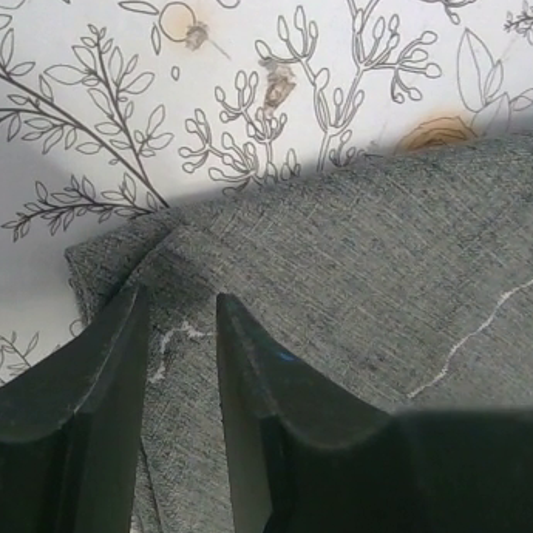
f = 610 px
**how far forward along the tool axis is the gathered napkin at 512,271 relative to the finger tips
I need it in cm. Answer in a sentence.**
The gripper's remaining advance to be level with the gathered napkin at 512,271 is 3.0 centimeters.

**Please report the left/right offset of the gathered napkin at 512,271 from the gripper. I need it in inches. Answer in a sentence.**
The lateral shift required before the jaws line up with the gathered napkin at 512,271 is 4.1 inches to the right.

